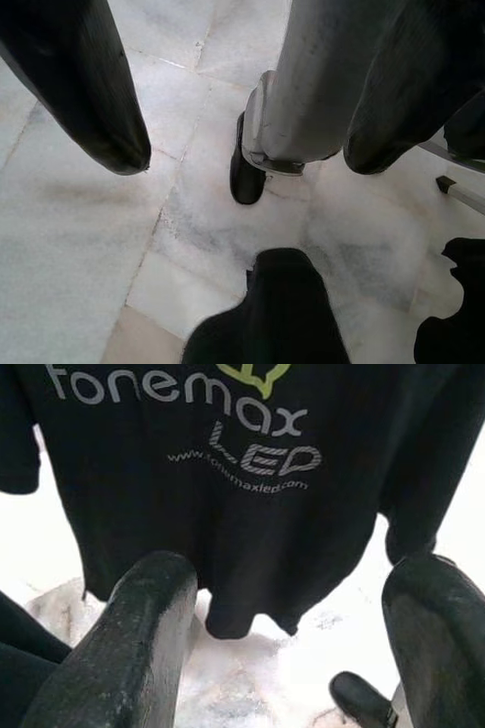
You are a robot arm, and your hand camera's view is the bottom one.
What depth does the camera see the surface at column 398, row 543 at?
Answer: 407 mm.
distance the surface at column 135, row 427 and the surface at column 310, row 621
Answer: 568 mm.
How much distance separates the camera from the T-shirt at column 234, row 406?
Answer: 331 mm.
What's the 3D distance the T-shirt at column 234, row 406 to the surface at column 149, row 562?
Answer: 262 mm.
the surface at column 260, row 374 or the surface at column 135, row 427 nearer to camera
Answer: The surface at column 260, row 374.
camera to the surface at column 9, row 551 distance pls
Answer: 859 mm.
Is the surface at column 310, row 621 or the surface at column 390, row 599 the nearer one?
Answer: The surface at column 390, row 599.
